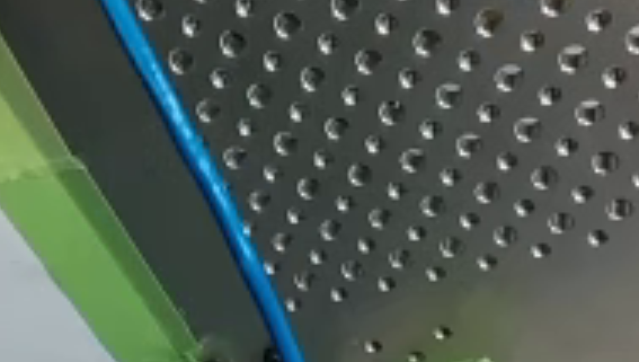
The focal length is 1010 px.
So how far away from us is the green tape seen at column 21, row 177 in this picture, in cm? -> 38.7 cm.
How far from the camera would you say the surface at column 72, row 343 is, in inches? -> 17.4 in.
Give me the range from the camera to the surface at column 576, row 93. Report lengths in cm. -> 32.7 cm.
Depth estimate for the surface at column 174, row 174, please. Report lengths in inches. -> 14.7 in.
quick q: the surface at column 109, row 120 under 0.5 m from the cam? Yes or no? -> Yes.
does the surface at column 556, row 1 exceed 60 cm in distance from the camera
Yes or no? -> No.
